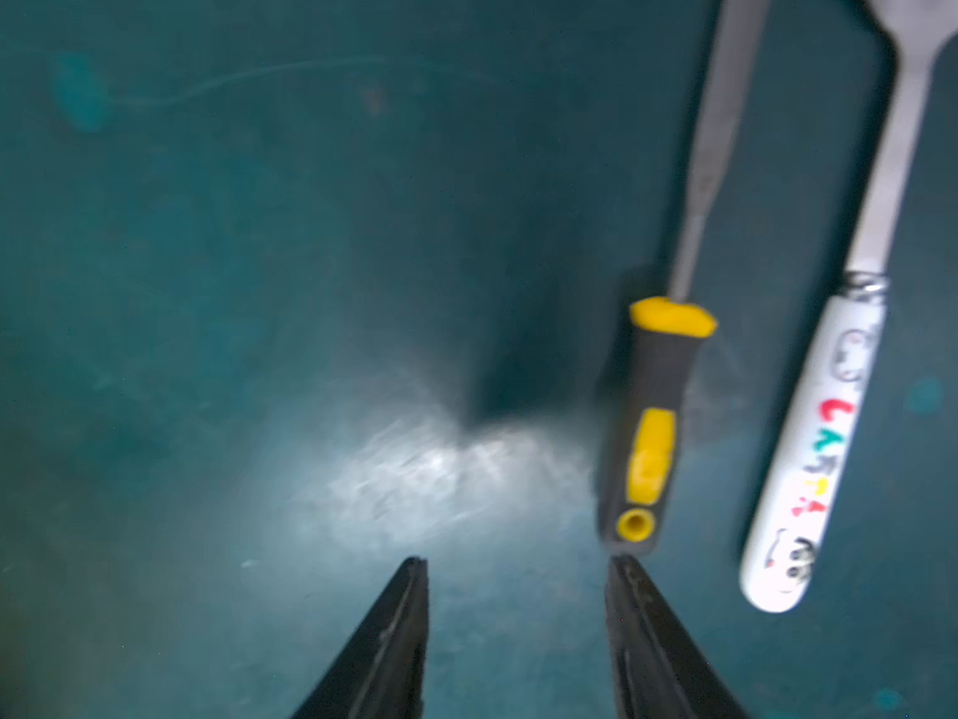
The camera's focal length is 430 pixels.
Tell me the horizontal and vertical moves to align the end effector with the spoon at (923,2). Measure in centimeters. No need to be exact.
9 centimetres to the right and 11 centimetres up.
how far do the fingers have to go forward to get to the spoon at (923,2)
Measure in centimeters. No need to be exact.
That'd be 5 centimetres.
